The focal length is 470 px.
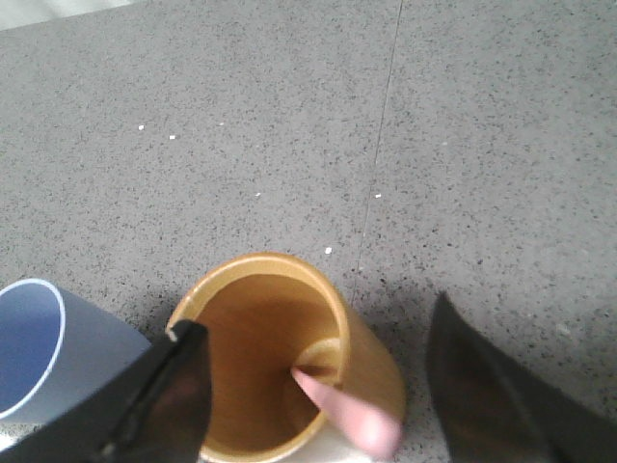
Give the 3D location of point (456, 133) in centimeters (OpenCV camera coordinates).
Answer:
(11.2, -6.4, 35.3)

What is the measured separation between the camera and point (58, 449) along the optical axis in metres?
0.065

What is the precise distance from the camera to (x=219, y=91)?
469mm

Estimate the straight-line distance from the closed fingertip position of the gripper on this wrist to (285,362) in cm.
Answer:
18.1

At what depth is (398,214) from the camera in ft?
1.109

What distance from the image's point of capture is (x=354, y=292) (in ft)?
1.055

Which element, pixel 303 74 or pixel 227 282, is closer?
pixel 227 282

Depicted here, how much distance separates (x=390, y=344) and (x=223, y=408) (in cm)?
12.4

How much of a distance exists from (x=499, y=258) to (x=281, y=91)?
246 millimetres

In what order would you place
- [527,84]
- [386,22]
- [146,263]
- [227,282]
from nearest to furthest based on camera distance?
[227,282]
[527,84]
[146,263]
[386,22]

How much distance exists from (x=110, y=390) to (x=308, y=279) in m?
0.118

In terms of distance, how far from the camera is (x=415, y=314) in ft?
0.987

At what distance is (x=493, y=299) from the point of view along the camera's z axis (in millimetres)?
290

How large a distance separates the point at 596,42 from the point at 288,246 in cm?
26.8

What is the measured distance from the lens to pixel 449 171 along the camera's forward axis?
340 mm

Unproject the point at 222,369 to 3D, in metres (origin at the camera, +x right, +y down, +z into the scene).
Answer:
(-0.039, 0.070, 0.222)

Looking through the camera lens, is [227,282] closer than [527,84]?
Yes

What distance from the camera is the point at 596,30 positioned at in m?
0.352

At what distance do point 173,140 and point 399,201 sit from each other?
0.776ft

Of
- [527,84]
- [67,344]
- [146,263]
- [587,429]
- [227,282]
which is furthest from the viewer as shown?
[146,263]

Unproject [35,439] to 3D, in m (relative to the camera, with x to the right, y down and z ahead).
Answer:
(-0.038, 0.031, 0.068)

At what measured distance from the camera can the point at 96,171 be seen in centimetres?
47.8

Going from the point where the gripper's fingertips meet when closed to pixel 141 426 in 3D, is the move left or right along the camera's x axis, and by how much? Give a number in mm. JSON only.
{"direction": "left", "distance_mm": 29}

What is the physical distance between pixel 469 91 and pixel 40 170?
43.6 centimetres

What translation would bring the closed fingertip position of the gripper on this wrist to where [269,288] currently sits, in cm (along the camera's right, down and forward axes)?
(-2.0, 0.0, 10.6)

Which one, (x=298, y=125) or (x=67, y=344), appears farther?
(x=298, y=125)

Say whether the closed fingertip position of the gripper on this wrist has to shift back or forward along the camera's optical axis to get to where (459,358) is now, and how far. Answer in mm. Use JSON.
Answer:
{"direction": "back", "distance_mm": 24}
